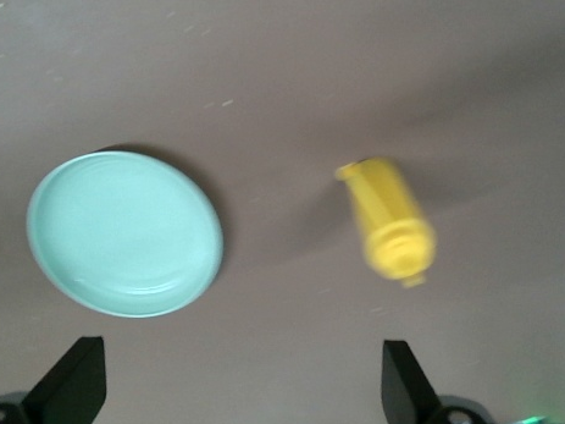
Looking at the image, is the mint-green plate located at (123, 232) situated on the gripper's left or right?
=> left
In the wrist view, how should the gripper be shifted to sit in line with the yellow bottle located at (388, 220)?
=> right by 9.7 cm, up by 0.3 cm
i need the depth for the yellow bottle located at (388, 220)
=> 36.5 cm
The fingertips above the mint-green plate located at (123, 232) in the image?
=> no
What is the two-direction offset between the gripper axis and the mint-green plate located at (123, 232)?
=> left by 15.6 cm, down by 4.0 cm
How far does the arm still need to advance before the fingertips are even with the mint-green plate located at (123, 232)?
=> 34.9 cm
